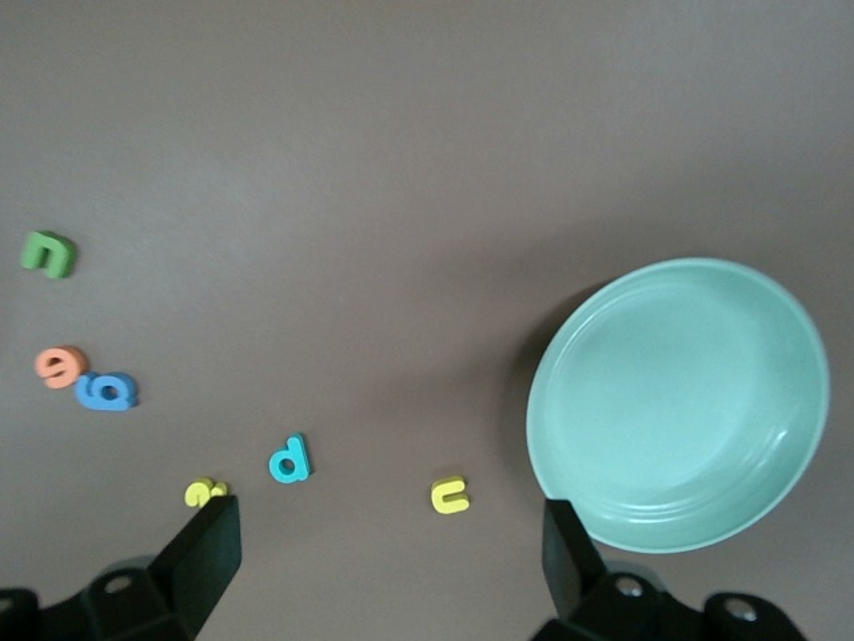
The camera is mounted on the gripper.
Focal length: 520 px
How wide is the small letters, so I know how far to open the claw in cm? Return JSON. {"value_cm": 2.7}
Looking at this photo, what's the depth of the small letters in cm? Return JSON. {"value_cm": 34.5}
